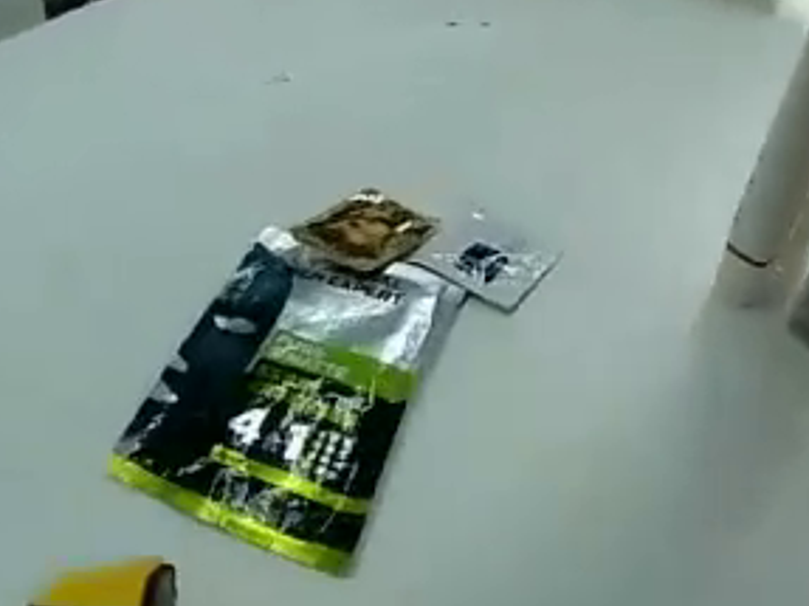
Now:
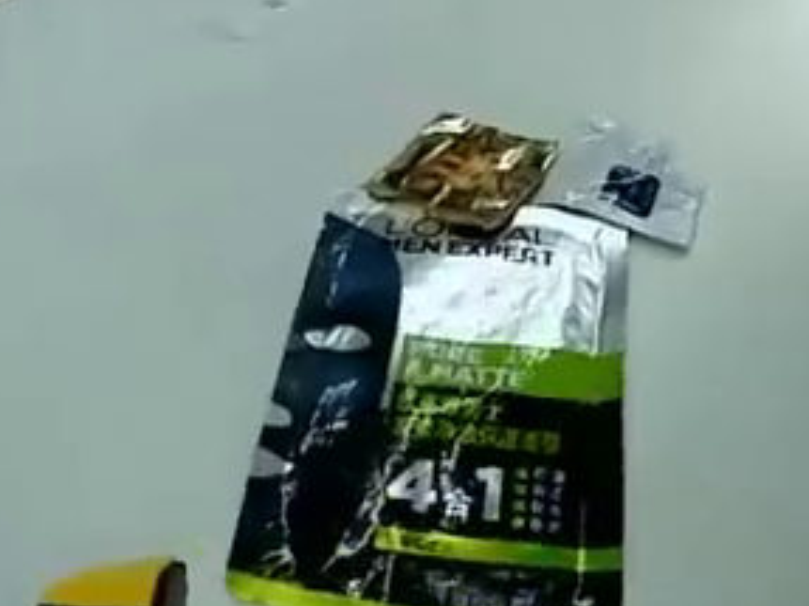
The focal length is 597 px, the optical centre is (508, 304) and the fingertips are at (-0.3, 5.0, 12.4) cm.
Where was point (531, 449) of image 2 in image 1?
[334, 420]
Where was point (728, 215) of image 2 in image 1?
[562, 292]
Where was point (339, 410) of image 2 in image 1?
[219, 368]
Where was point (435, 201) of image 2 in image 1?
[333, 247]
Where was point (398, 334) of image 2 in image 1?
[274, 328]
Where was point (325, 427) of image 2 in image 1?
[206, 377]
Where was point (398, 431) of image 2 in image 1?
[250, 388]
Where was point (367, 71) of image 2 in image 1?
[326, 147]
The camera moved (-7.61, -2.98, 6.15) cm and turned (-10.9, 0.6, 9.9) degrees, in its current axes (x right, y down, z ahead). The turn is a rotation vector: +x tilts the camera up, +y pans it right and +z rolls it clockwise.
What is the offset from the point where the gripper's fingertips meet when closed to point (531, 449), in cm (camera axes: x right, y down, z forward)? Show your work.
In image 1: (334, 420)
Lens distortion: small
Corrected for the turn = (334, 420) rotated by (10.9, -0.6, -9.9) degrees = (344, 334)
Disparity in x = 344 - 531 = -187 px
Pixels from centre = 344 - 508 = -164 px
Depth = (focal length * move right - pixels from centre * move ahead) / disparity = (597 * (-7.61) - (-164) * 6.15) / (-187) = (-4543.17 - (-1008.6)) / (-187) = -3534.57 / (-187) = 18.9 cm
Right of the camera = (x - centre x) * depth / focal length = (531 - 508) * 18.9 / 597 = 0.7 cm
Down from the camera = (y - centre y) * depth / focal length = (449 - 304) * 18.9 / 597 = 4.6 cm
Offset = (right, down, depth) - fingertips = (0.7, 4.6, 18.9) - (-0.3, 5.0, 12.4) = (1.0, -0.4, 6.5) cm
Between the fingers? no
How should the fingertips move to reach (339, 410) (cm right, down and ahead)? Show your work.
In image 1: (219, 368)
Lens distortion: too large to triangulate
Estimated depth: about 18.6 cm
Right of the camera: about -5.5 cm
Down from the camera: about 3.4 cm
Offset = (right, down, depth) - fingertips = (-5.5, 3.4, 18.6) - (-0.3, 5.0, 12.4) = (-5.2, -1.6, 6.2) cm
Between the fingers? no
